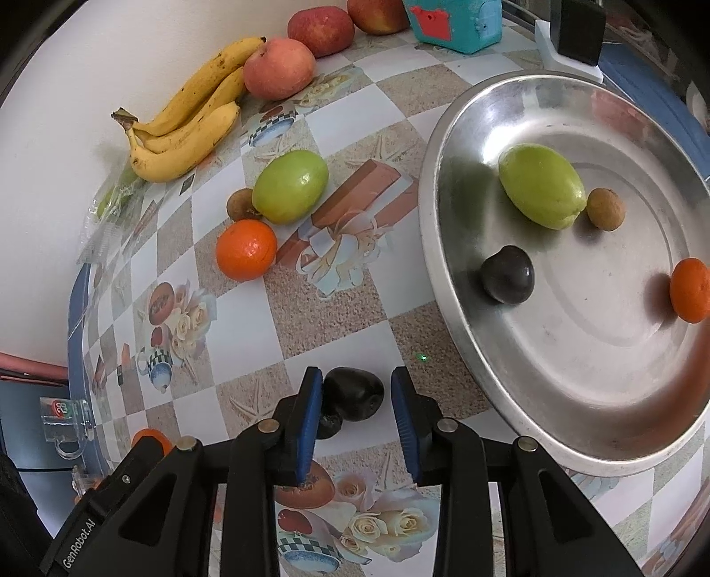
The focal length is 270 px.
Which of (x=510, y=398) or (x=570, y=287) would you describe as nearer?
(x=510, y=398)

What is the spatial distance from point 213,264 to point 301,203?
0.096 m

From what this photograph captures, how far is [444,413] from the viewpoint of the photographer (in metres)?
0.119

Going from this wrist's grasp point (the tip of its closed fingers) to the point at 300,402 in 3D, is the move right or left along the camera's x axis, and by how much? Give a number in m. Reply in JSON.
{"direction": "left", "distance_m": 0.020}

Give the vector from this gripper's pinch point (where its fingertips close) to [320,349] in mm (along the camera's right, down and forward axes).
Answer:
(-19, -12, 19)

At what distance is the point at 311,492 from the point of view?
5.25 inches

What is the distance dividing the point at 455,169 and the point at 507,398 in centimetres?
10.6

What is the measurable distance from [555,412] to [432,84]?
0.228 metres

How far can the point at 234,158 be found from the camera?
207 mm

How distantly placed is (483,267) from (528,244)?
3.5 cm

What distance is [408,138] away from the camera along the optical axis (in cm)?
15.1

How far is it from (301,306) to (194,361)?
0.352 feet

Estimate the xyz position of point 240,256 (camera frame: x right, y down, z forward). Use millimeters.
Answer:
(-65, -28, 144)

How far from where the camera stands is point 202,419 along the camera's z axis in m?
0.172

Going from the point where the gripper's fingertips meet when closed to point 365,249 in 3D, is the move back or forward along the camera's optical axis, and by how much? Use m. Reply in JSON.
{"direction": "forward", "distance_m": 0.019}

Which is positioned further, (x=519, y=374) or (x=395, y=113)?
(x=395, y=113)

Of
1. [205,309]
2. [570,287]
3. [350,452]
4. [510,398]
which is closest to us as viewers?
[510,398]

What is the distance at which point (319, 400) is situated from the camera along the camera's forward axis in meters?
0.106

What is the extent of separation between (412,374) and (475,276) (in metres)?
0.056

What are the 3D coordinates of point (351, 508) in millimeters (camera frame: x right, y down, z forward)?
(-1, 116, 123)

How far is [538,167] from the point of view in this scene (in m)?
0.091

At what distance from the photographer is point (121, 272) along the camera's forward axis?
261 millimetres

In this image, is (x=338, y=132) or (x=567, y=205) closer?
(x=567, y=205)

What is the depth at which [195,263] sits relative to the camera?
20.0 centimetres

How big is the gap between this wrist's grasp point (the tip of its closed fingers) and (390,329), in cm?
3.1

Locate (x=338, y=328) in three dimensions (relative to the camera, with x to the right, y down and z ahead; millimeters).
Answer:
(-8, 12, 147)

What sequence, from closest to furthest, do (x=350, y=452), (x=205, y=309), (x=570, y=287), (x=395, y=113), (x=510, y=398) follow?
1. (x=510, y=398)
2. (x=570, y=287)
3. (x=350, y=452)
4. (x=395, y=113)
5. (x=205, y=309)
